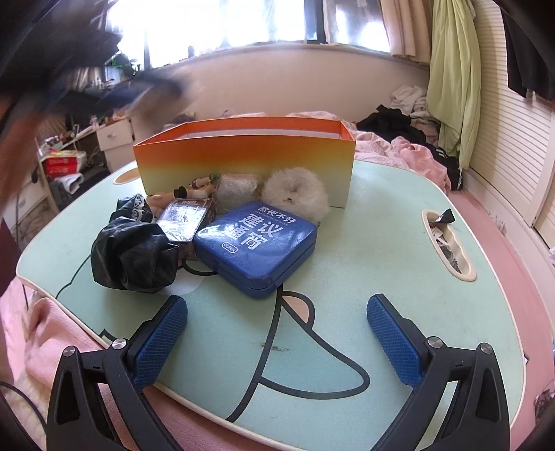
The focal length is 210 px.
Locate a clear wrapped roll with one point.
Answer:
(236, 188)

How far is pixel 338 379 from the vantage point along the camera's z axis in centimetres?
8.2

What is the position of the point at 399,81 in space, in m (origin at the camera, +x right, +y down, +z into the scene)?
(0.746, -0.943, 0.884)

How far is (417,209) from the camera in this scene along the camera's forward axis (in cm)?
19.8

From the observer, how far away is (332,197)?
19.1 centimetres

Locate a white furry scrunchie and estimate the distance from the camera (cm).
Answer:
(294, 193), 16.6 cm

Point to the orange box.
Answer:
(242,160)

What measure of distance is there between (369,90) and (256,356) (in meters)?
1.419

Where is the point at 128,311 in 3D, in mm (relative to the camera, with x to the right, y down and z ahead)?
(-97, 49, 109)

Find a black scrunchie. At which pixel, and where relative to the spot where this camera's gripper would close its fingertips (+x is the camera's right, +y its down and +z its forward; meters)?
[132, 256], offset (-0.073, -0.027, -0.040)

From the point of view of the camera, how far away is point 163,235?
105 mm

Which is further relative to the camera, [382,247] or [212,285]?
[382,247]

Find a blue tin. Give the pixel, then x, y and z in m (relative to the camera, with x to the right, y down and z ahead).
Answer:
(257, 246), at (-0.011, 0.006, 0.126)

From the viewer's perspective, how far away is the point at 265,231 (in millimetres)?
137

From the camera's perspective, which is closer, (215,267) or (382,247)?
(215,267)

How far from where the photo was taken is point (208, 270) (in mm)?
140

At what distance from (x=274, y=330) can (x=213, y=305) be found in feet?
0.129

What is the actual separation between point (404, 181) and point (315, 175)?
169 millimetres

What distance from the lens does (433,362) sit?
0.049 m

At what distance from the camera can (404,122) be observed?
0.857 metres

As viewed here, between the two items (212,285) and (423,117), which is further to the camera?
(423,117)

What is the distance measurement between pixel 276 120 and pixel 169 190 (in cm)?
16.9

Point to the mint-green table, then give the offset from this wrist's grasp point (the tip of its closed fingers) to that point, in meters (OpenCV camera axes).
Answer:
(381, 277), offset (0.069, -0.009, 0.002)
